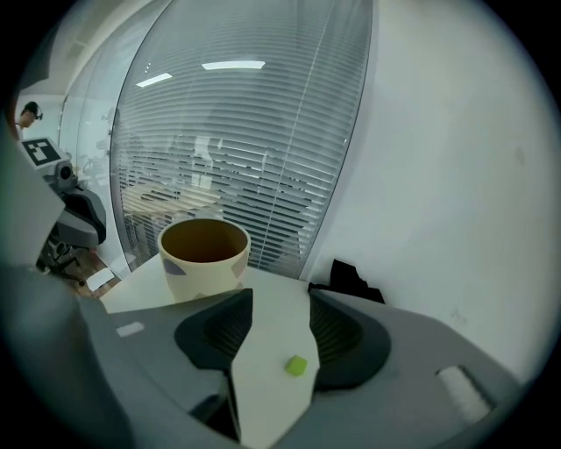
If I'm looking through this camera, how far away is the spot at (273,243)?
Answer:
452 millimetres or so.
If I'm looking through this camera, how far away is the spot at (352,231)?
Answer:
367 millimetres or so.
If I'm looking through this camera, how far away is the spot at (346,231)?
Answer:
369 millimetres or so.
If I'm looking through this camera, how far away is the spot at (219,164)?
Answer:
376 millimetres or so.
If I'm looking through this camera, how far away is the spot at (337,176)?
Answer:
356 millimetres or so.
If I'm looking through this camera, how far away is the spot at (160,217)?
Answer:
460 millimetres or so.
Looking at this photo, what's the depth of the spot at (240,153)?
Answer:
It's 359 millimetres away.
